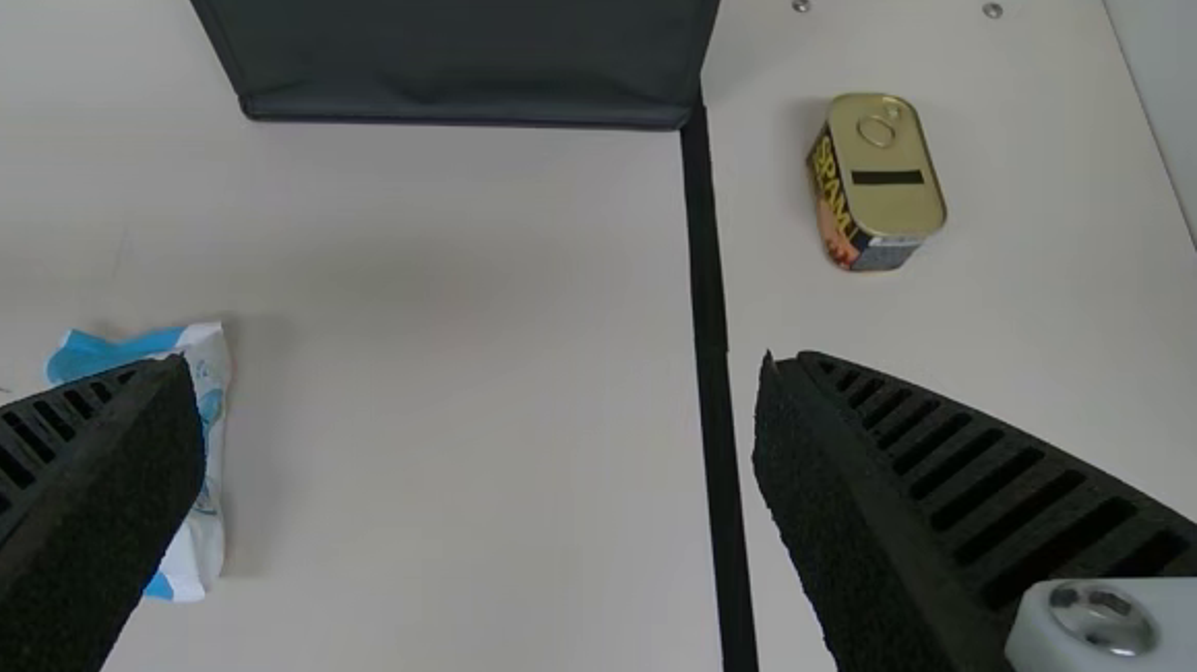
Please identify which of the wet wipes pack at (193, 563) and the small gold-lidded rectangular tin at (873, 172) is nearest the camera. The wet wipes pack is in front.
